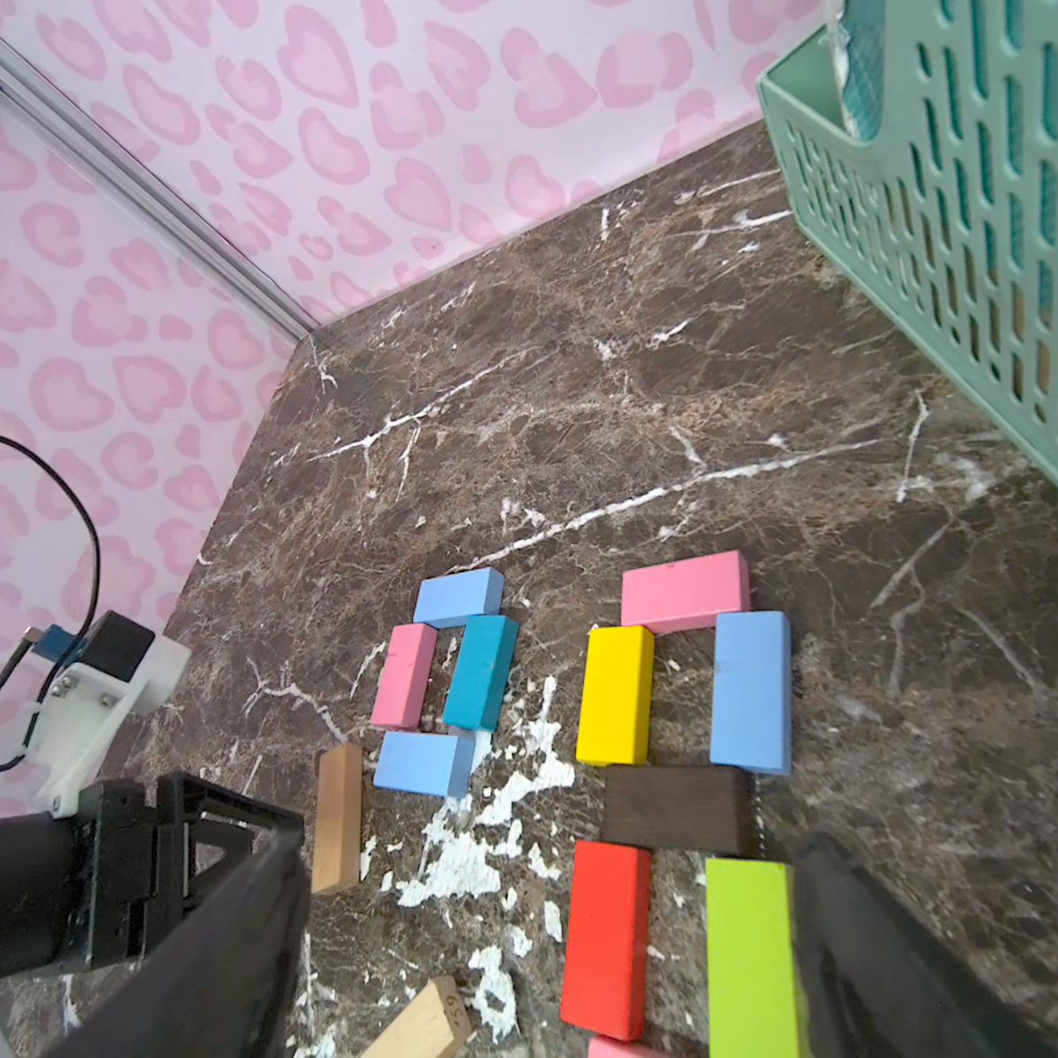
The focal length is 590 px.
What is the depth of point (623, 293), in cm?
43.4
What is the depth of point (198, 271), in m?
0.73
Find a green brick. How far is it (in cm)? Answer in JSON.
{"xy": [748, 954], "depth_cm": 20.9}
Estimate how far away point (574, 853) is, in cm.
27.6
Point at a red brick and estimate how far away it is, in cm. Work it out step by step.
Pixel: (608, 935)
Edge pixels: (568, 937), (647, 945)
Apparent size = sqrt((647 - 568)**2 + (945 - 937)**2) = 79 px
Physical size ~ 3.2 cm
Distance = focal length * physical size / apparent size = 590 * 3.2 / 79 = 23.9 cm
